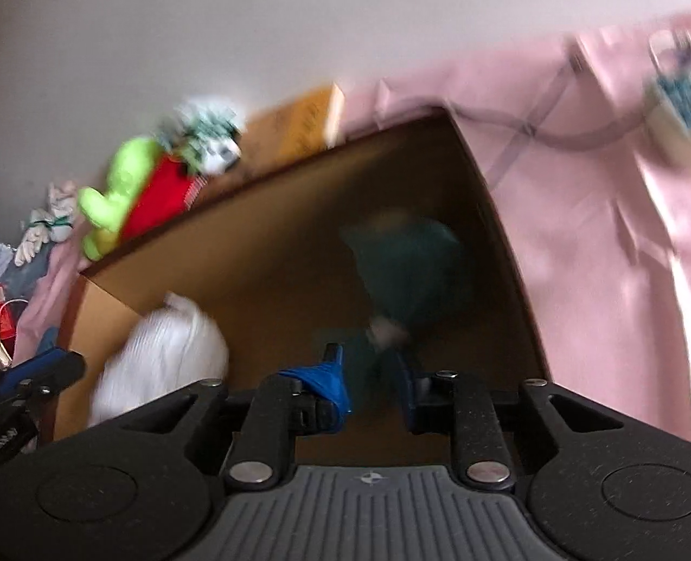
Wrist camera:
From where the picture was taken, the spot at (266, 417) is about 0.076 metres away.
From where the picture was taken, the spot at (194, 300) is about 0.343 metres away.
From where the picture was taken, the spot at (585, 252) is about 0.229 metres away.
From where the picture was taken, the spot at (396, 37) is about 0.389 metres away.
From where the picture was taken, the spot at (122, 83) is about 0.463 metres away.
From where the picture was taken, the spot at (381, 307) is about 0.244 metres away.
